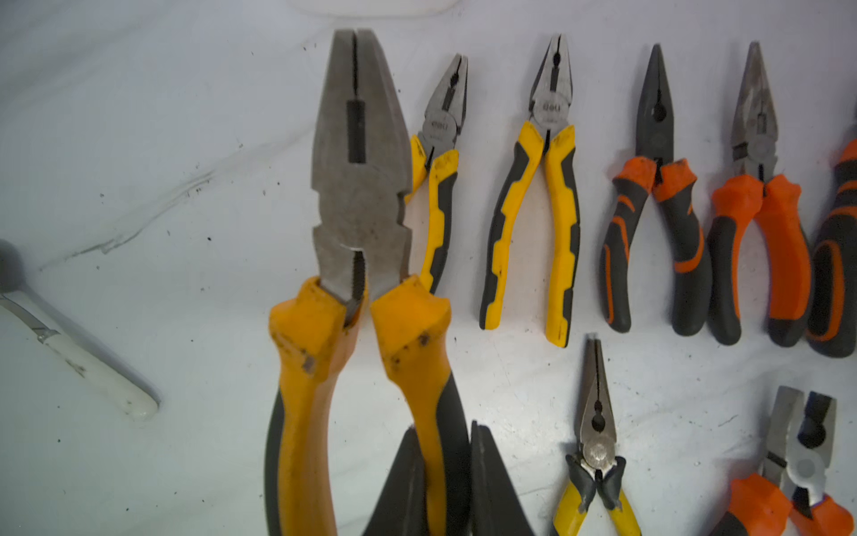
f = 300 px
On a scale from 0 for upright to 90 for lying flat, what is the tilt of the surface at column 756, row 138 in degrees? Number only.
88

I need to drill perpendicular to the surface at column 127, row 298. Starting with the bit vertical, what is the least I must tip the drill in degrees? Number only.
0

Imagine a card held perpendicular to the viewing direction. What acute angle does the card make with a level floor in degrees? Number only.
6

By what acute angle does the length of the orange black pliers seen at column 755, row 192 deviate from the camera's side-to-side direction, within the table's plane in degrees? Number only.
88

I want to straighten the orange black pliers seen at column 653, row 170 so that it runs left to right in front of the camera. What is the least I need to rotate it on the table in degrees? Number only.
86

